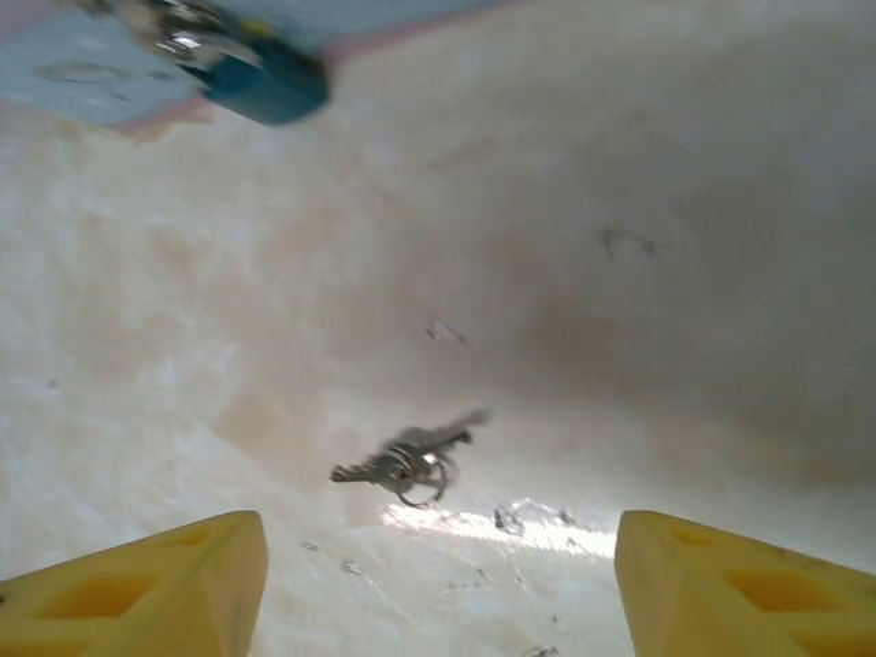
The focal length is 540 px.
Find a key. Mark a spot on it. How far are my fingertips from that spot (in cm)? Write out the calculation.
Where the fingertips would meet: at (441, 537), depth ≈ 9.3 cm
Key: at (407, 463), depth ≈ 15.4 cm
Ahead = object depth - fingertip depth = 15.4 - 9.3 = 6.1 cm
Right of the fingertips ≈ -1.0 cm
Down from the fingertips ≈ 0.2 cm
Straight-line distance = √(ahead² + right² + down²) = √(6.1² + (-1.0)² + 0.2²) = 6.2 cm
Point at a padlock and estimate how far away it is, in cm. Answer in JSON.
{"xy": [267, 82], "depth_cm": 13.8}
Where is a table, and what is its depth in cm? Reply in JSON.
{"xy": [657, 205], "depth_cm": 12.3}
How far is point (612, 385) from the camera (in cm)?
13.0
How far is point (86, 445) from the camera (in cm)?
21.6
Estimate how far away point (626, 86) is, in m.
0.123
